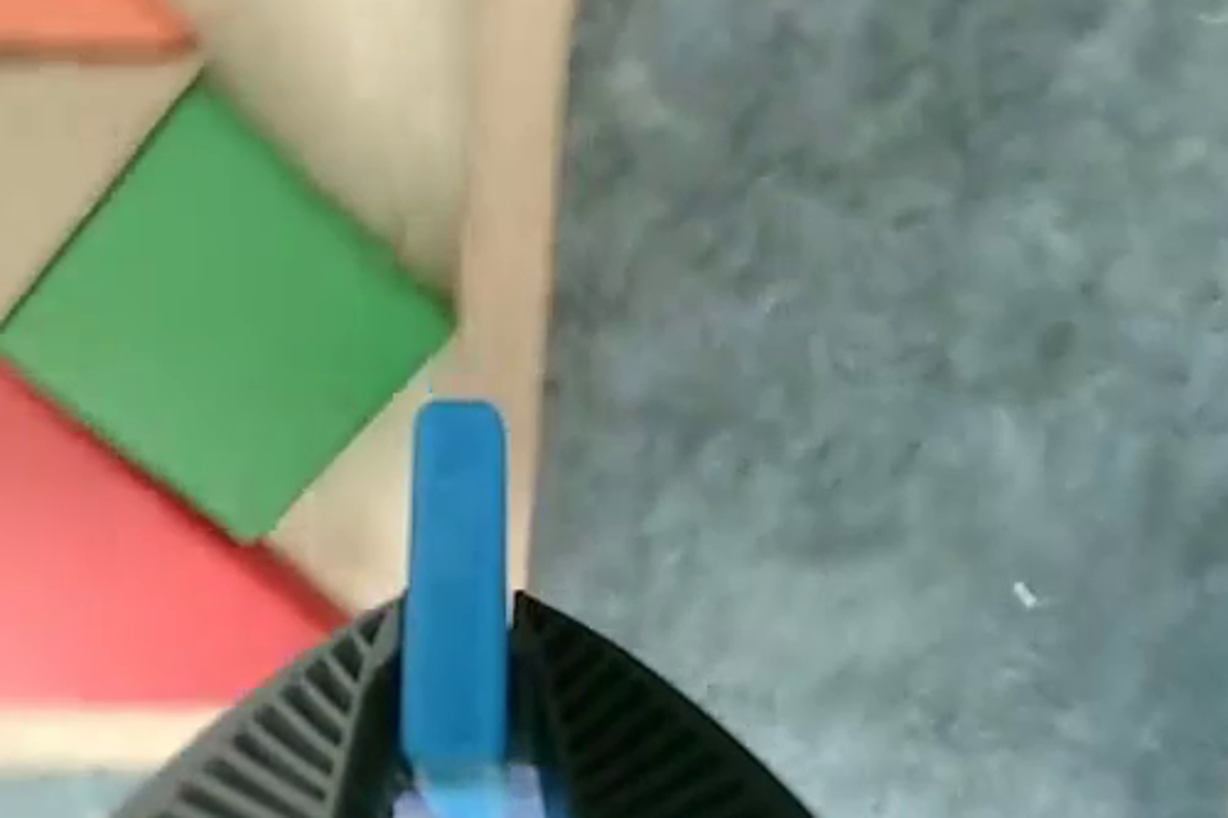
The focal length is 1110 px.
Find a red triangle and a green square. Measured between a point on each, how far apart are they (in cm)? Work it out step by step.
Red triangle: at (11, 566), depth ≈ 12.8 cm
Green square: at (219, 308), depth ≈ 11.6 cm
Gap across the image ≈ 3.9 cm
Depth gap = 12.8 - 11.6 = 1.2 cm
Distance = √(gap across the image² + depth gap²) = √(3.9² + 1.2²) = 4.1 cm
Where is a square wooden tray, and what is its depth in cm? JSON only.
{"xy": [514, 222], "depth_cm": 11.8}
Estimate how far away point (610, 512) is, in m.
0.14
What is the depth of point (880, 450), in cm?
13.9
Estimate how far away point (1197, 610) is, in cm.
15.6
